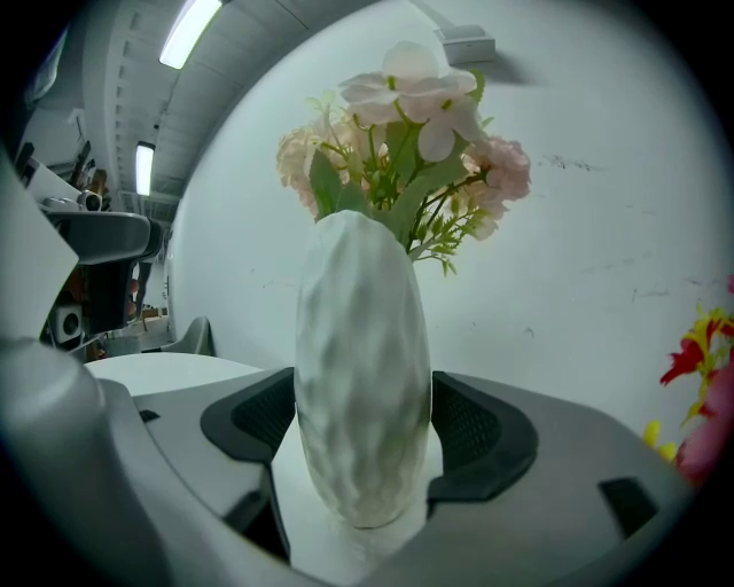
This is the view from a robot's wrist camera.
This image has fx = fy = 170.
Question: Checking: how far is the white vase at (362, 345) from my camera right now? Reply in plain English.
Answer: That's 0.053 metres.

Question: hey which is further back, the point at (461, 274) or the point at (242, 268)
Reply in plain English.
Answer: It would be the point at (242, 268).

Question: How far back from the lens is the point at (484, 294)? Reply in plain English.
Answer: 0.164 metres from the camera.

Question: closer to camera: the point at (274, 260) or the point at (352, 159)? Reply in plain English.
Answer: The point at (352, 159), I think.

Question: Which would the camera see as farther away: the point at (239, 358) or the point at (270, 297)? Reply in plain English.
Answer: Looks like the point at (239, 358).

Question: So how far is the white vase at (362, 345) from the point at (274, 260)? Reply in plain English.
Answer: Somewhere around 0.354 metres.

